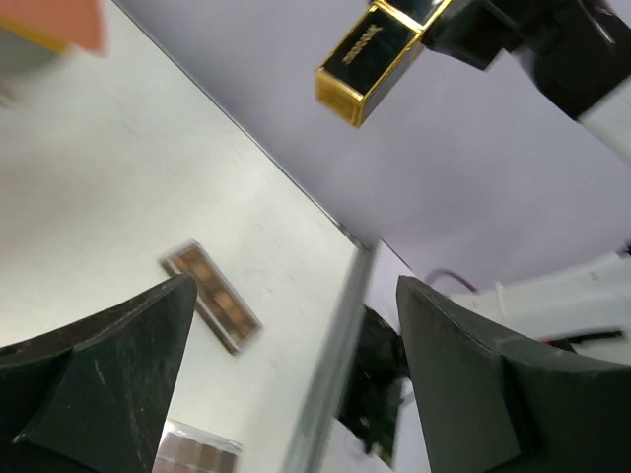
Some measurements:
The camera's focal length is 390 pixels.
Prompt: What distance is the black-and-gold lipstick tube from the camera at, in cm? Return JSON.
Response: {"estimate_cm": 16.8}

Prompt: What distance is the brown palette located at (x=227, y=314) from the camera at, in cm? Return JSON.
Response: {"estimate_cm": 43.1}

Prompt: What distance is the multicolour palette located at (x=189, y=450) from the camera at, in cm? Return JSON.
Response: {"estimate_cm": 33.6}

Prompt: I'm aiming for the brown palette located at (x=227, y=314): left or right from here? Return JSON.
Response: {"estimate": "left"}

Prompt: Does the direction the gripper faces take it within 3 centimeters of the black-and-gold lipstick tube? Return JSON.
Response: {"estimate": false}

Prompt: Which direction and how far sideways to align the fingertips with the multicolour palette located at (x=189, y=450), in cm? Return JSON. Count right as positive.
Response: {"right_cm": -9.8}

